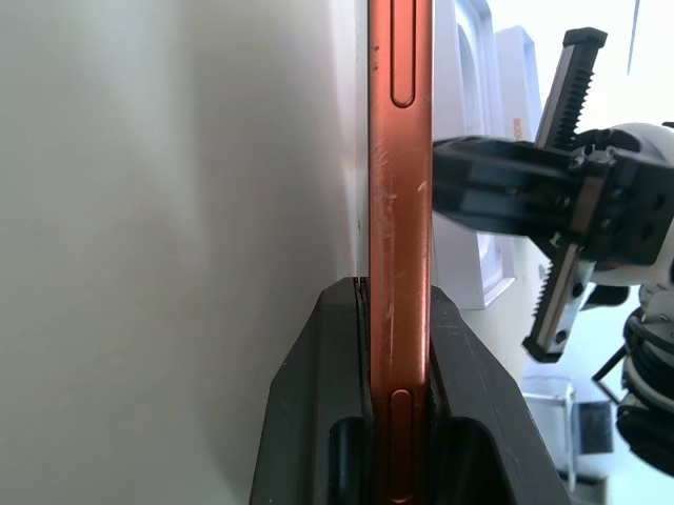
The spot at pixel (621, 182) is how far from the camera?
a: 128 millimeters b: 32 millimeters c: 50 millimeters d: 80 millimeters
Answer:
a: 128 millimeters
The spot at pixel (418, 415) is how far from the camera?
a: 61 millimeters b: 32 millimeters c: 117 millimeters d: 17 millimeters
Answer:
a: 61 millimeters
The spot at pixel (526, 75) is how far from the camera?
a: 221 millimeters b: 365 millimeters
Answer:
b: 365 millimeters
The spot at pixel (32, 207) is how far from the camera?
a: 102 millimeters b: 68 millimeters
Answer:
b: 68 millimeters
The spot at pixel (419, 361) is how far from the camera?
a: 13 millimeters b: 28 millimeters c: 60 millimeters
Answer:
c: 60 millimeters
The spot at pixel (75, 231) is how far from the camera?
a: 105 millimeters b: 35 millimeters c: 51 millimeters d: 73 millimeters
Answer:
d: 73 millimeters
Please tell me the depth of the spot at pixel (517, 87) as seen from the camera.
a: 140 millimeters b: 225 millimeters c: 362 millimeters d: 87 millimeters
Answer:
c: 362 millimeters
